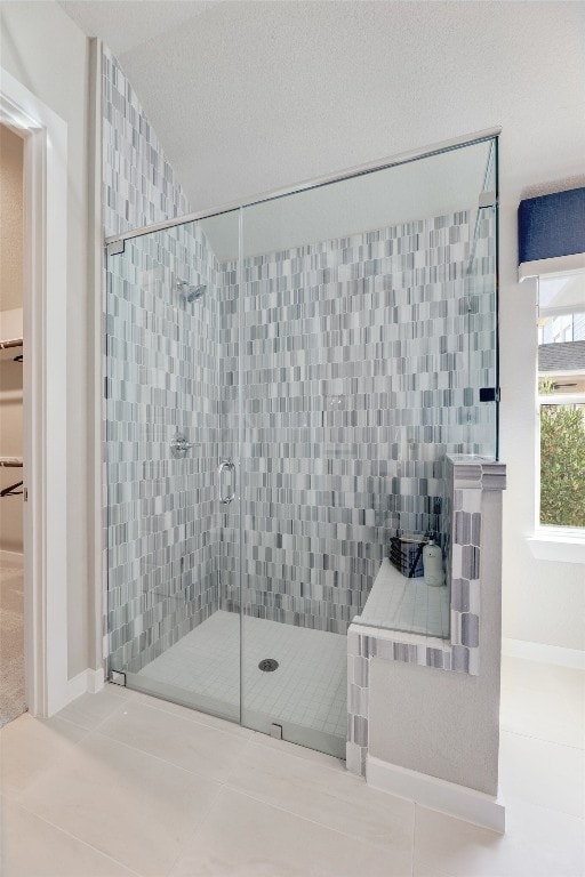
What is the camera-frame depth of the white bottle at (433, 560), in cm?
168.6
